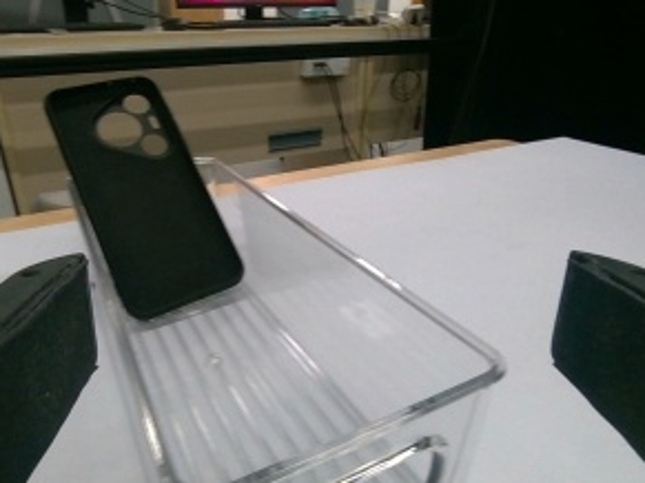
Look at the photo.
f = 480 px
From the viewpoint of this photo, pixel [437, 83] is 153.1 cm away.
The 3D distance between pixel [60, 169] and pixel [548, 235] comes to 131.7 cm.
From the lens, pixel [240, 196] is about 29.6 cm away.
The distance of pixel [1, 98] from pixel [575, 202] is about 131.9 cm.
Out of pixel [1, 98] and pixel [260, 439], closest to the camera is pixel [260, 439].
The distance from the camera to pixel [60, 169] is 131.3 cm.
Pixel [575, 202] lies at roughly 48.2 cm from the camera.
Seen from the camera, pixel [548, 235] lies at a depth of 41.1 cm.
